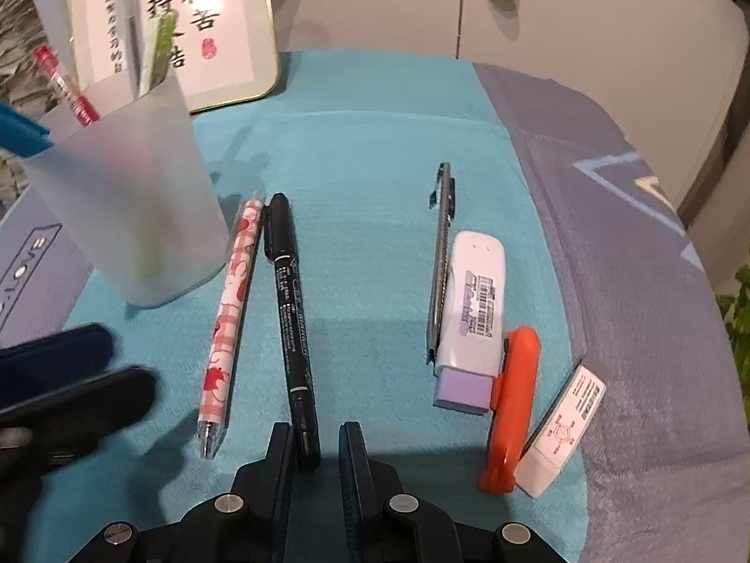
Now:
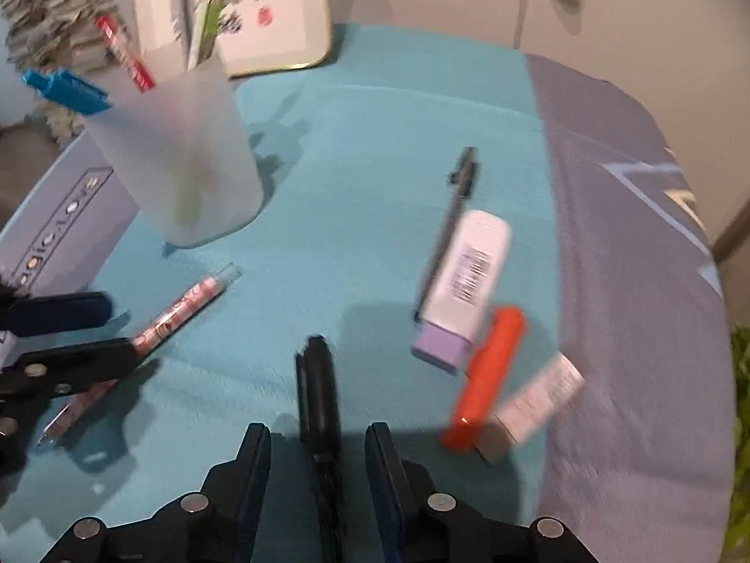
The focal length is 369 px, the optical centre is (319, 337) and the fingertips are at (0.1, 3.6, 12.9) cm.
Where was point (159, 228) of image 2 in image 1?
[118, 288]
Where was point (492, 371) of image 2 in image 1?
[520, 402]
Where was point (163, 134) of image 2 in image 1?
[115, 175]
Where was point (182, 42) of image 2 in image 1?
[129, 71]
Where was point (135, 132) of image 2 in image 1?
[83, 175]
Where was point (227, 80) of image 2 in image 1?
[184, 108]
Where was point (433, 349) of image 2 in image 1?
[462, 397]
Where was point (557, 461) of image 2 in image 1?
[596, 476]
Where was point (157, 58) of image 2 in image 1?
[101, 91]
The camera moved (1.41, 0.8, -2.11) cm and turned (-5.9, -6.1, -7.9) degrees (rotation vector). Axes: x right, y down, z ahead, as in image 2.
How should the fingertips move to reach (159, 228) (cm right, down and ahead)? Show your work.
Same point in image 1: (118, 288)
Lens distortion: too large to triangulate
Depth ≈ 17.9 cm
Right of the camera ≈ -8.6 cm
Down from the camera ≈ -5.9 cm
Offset = (right, down, depth) - fingertips = (-8.6, -5.9, 17.9) - (0.1, 3.6, 12.9) = (-8.7, -9.5, 5.0) cm
Is that point where the fingertips would close? no
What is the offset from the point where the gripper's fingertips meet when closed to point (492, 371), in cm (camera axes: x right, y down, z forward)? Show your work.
Same point in image 1: (520, 402)
Lens distortion: too large to triangulate
Depth ≈ 13.1 cm
Right of the camera ≈ 6.7 cm
Down from the camera ≈ 1.3 cm
Offset = (right, down, depth) - fingertips = (6.7, 1.3, 13.1) - (0.1, 3.6, 12.9) = (6.6, -2.3, 0.2) cm
Is that point where the fingertips would close? no
